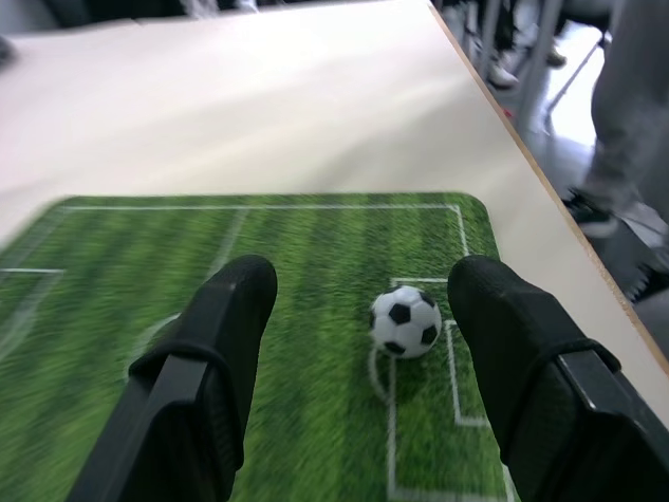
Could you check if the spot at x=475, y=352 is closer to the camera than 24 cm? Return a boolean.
True
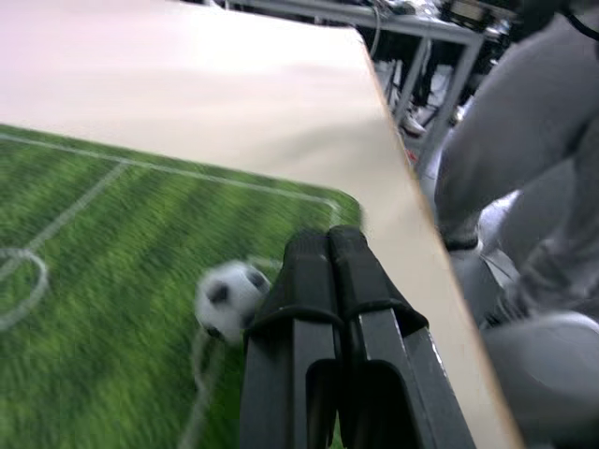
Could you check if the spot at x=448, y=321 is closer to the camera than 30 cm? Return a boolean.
True
